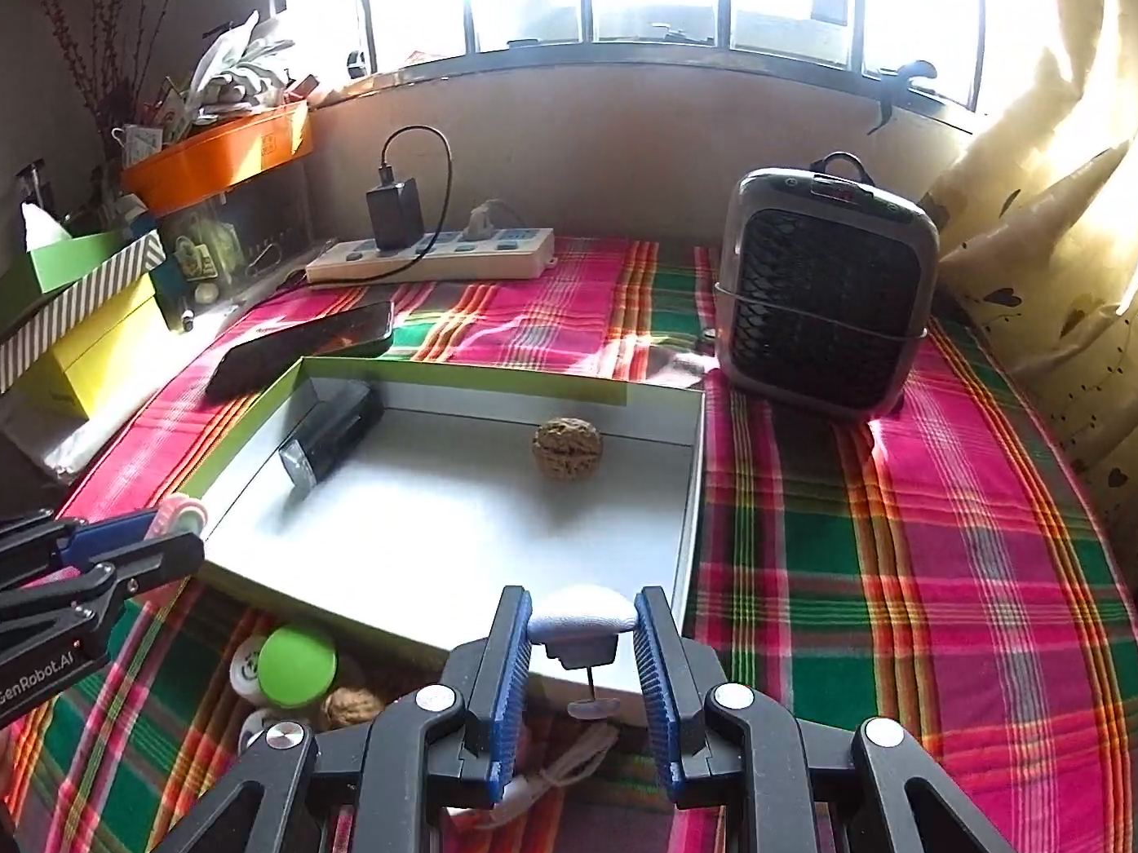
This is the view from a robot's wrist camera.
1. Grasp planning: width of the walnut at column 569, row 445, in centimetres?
3.2 centimetres
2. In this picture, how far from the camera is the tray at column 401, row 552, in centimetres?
21.1 centimetres
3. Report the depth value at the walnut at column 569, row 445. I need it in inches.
8.7 inches
